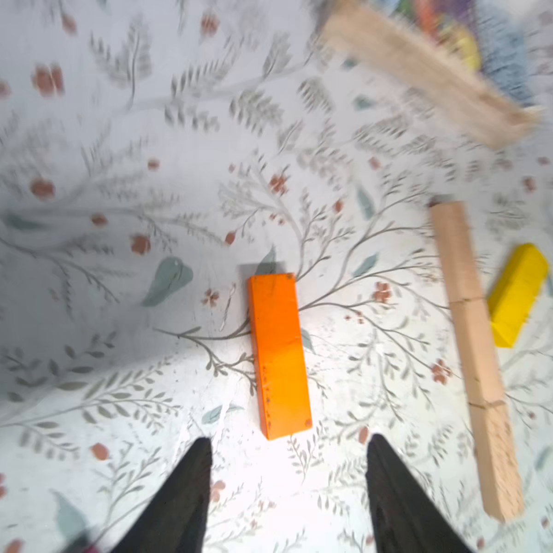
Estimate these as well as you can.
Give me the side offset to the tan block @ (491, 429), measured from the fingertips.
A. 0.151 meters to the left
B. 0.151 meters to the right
B.
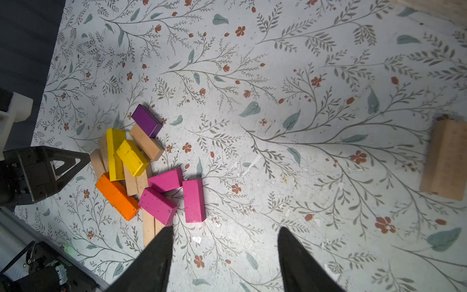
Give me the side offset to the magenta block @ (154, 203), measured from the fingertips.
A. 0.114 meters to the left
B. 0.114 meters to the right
A.
